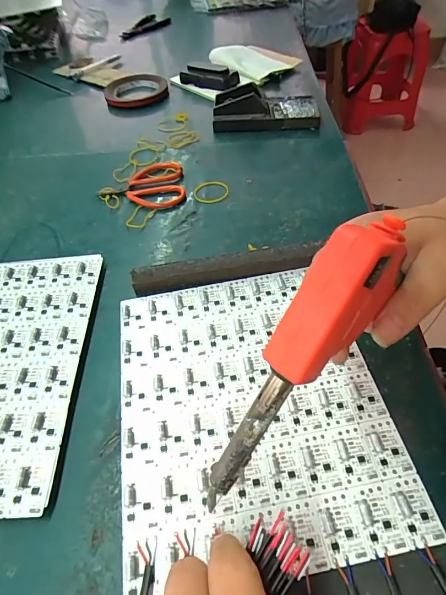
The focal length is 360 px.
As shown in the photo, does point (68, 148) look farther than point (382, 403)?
Yes

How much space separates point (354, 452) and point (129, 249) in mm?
301

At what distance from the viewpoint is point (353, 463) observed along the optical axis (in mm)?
256

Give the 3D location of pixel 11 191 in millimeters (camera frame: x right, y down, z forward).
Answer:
(-292, -146, 498)

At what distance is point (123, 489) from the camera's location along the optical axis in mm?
255

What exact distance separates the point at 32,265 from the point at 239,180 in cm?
26.8

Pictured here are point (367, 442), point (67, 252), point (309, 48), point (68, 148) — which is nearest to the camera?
point (367, 442)

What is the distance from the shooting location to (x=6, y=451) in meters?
0.270

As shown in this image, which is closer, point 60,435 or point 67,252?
point 60,435

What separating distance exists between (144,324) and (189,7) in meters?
1.103

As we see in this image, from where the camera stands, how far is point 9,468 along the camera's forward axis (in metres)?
0.262

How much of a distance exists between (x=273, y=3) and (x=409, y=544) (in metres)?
1.194

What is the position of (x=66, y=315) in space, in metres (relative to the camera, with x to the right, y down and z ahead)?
(-0.149, 0.017, 0.346)

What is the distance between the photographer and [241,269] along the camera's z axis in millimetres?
361

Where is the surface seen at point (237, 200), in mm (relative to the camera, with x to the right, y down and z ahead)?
(18, -120, 450)

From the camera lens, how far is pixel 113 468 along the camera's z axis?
0.266 m

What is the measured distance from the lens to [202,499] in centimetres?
24.8

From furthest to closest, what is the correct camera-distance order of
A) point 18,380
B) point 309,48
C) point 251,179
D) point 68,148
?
point 309,48, point 68,148, point 251,179, point 18,380

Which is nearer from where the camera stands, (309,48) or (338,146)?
(338,146)

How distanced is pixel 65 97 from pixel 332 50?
57.59 inches

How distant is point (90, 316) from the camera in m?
0.346

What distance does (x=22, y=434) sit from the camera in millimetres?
277

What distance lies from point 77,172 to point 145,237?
0.621ft
